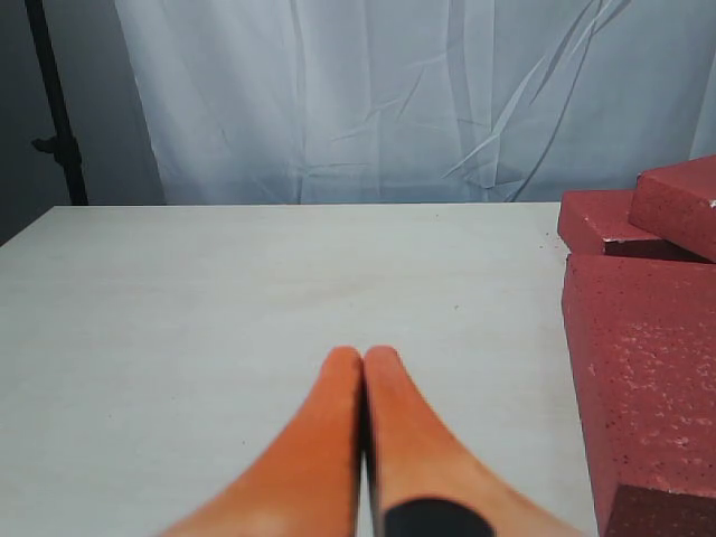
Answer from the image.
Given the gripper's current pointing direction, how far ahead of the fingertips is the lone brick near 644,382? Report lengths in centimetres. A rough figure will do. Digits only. 18
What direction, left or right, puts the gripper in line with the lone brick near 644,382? right
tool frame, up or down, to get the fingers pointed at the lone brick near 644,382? down
